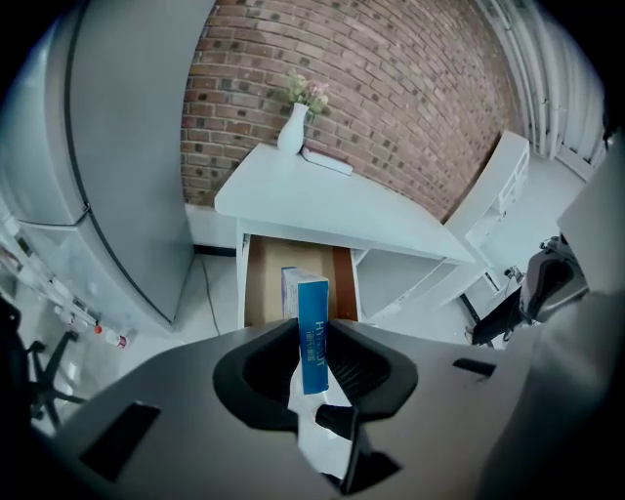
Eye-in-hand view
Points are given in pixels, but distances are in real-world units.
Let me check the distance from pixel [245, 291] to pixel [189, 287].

About 31.4 inches apart.

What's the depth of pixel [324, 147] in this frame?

27.6 inches or so.

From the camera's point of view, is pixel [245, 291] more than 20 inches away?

no

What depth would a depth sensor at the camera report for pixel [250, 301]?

Its depth is about 15.0 inches.

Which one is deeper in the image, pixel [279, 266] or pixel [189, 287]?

The more distant is pixel [189, 287].

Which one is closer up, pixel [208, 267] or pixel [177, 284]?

Pixel [177, 284], it seems.

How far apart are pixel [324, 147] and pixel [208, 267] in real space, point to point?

41.5 inches or so.

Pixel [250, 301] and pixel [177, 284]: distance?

They're about 25.6 inches apart.

